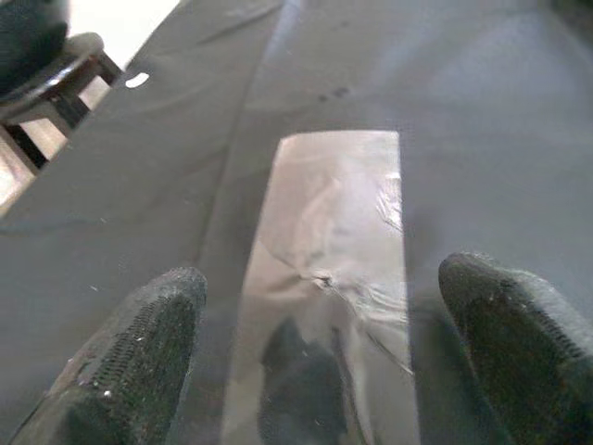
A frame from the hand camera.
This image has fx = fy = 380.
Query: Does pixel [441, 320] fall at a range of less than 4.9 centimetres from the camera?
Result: No.
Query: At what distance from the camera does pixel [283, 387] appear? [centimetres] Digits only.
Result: 11
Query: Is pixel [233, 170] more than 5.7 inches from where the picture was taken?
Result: Yes.
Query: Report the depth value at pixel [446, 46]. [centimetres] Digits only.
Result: 22
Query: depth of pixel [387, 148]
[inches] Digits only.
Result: 7
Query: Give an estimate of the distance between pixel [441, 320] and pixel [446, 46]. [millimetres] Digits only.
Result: 175
